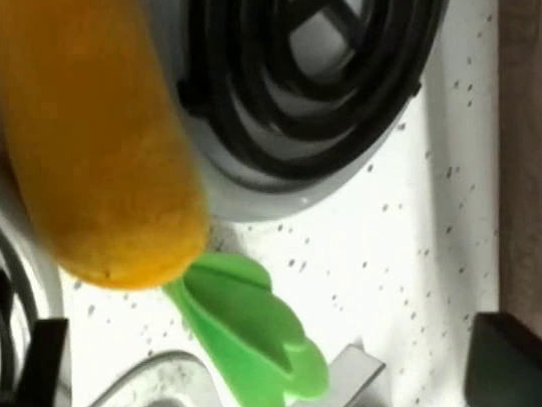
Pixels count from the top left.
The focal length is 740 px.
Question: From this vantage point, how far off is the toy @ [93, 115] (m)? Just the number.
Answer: 0.140

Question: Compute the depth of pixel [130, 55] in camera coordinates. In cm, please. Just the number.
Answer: 14.4

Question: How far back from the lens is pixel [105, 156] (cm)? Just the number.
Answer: 14.2

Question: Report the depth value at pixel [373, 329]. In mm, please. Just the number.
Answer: 321

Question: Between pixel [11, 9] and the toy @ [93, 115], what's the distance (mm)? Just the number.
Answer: 24

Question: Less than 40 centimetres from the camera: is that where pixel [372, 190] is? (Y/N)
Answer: Y

